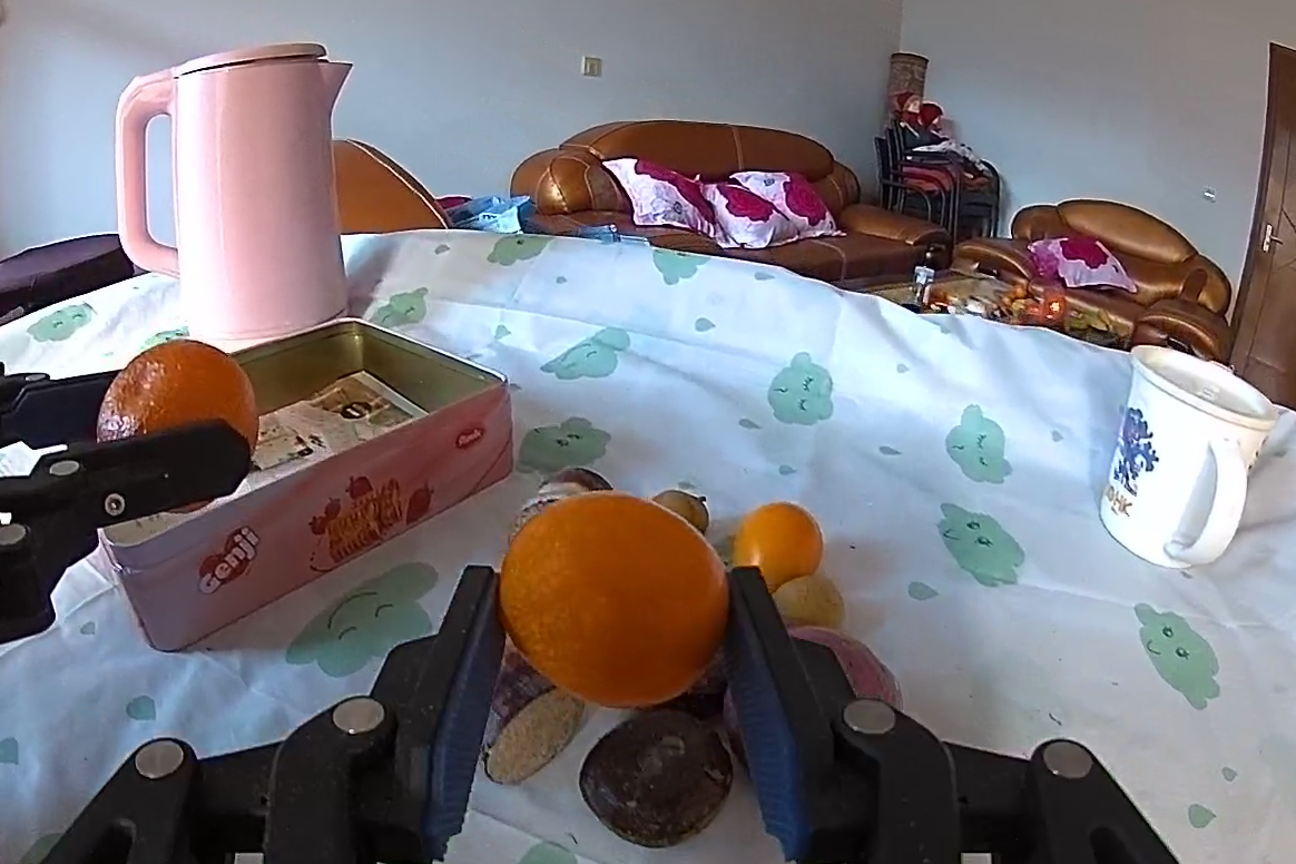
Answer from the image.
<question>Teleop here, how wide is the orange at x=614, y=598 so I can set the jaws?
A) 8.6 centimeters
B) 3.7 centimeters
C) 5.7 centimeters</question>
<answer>B</answer>
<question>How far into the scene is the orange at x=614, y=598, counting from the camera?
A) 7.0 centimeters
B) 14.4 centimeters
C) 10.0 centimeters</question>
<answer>C</answer>
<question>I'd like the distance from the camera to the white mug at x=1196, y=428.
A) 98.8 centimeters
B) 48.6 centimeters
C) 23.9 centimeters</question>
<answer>C</answer>
